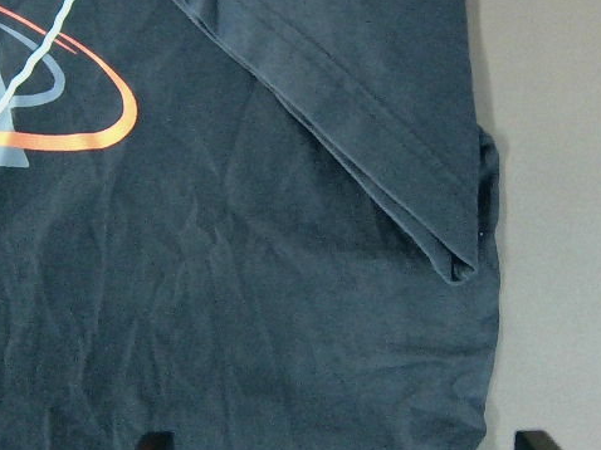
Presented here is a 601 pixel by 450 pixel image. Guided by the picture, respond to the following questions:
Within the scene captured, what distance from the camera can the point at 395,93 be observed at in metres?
0.236

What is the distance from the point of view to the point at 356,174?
0.236 meters

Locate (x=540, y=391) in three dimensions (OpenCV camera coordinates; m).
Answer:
(0.098, 0.068, 0.238)

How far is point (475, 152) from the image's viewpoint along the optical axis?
9.26 inches

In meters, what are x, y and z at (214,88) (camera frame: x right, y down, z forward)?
(-0.040, -0.063, 0.267)

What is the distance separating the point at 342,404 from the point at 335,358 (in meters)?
0.019

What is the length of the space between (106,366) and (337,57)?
6.68 inches

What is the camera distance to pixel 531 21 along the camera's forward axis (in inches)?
10.07

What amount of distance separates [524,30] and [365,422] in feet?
0.599

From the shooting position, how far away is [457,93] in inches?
9.35

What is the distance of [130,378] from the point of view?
26.0 cm

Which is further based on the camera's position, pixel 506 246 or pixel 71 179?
pixel 71 179

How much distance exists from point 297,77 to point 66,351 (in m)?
0.161

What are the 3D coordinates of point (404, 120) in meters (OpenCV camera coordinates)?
(0.042, -0.042, 0.234)

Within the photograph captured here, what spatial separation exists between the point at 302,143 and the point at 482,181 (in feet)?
0.258

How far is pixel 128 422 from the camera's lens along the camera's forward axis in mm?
258

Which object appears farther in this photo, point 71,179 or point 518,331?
point 71,179

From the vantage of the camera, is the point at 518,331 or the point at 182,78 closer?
the point at 518,331

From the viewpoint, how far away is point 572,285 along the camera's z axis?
0.240 metres

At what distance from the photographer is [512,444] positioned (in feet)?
0.780

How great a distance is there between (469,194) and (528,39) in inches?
3.12
